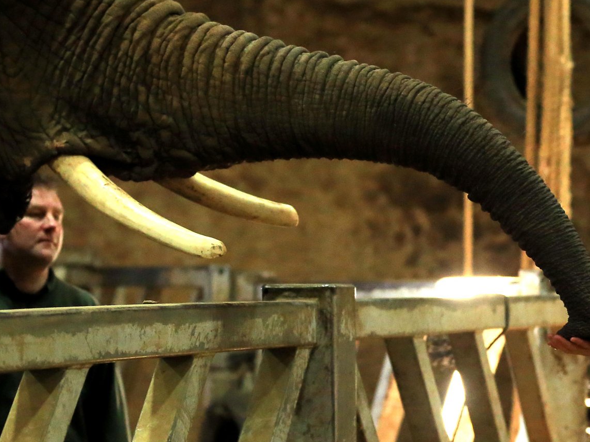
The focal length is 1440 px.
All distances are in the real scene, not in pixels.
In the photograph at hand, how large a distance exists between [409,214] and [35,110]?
5756 mm

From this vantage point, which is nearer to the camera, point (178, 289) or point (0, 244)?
point (0, 244)

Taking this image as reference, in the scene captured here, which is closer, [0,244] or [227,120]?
[227,120]

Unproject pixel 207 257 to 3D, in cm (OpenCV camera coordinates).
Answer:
(-13, 5, 214)

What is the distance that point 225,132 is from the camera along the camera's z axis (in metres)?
2.59

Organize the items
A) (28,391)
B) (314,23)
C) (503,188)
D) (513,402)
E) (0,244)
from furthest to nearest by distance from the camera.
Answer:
(314,23) > (513,402) > (0,244) > (503,188) > (28,391)

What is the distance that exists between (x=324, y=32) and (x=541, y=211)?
576 centimetres

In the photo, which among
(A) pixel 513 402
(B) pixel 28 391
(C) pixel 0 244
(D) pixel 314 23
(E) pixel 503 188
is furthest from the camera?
(D) pixel 314 23

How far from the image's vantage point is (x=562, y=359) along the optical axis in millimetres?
3802

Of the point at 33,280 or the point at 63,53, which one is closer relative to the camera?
the point at 63,53

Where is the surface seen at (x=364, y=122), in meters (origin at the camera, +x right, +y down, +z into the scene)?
(0.12, -0.17, 2.51)

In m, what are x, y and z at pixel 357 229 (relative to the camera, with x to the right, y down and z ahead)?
(0.36, 0.05, 8.22)

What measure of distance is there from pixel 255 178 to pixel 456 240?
1.26 meters

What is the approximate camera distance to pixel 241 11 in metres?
8.04

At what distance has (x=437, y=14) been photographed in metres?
8.18

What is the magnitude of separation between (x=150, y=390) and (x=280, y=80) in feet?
2.51

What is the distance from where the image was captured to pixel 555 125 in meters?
4.74

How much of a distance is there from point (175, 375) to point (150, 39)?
2.79 ft

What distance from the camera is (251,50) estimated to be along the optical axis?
261 cm

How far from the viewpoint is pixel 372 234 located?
8250 millimetres

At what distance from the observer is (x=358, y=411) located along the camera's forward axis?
8.20ft

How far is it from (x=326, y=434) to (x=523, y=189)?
0.54m

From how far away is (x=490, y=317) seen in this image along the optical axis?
315 centimetres
